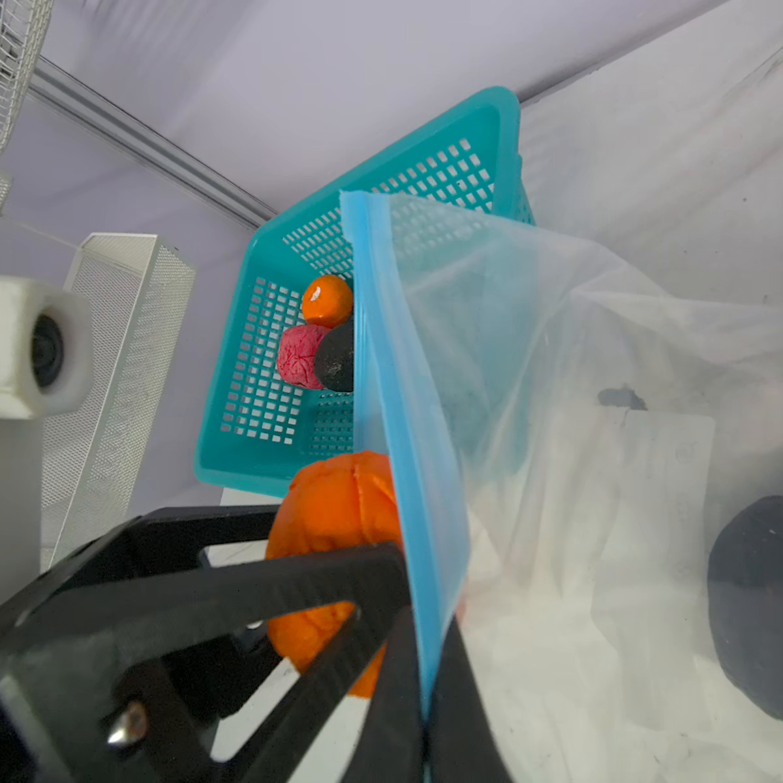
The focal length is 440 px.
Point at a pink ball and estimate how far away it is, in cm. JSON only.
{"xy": [299, 340], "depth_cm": 46.2}
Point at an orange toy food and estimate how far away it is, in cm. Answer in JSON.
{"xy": [338, 509], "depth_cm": 11.6}
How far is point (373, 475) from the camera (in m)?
0.12
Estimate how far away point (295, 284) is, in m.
0.53
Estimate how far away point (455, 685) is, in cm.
7.0
